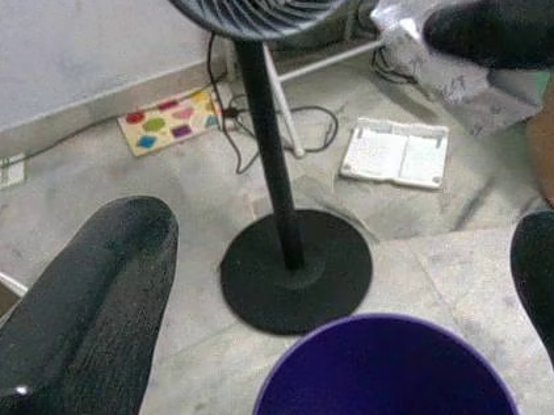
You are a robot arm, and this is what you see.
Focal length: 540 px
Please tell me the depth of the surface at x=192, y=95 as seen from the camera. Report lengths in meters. Depth: 1.445 m.
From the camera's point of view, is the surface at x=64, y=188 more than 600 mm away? Yes.
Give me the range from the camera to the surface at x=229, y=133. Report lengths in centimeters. 132.8 cm.
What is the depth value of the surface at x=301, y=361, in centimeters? Estimated at 62.6 cm.
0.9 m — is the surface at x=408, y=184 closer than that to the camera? No.
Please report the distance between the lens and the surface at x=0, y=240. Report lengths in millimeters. Around 1155 mm.
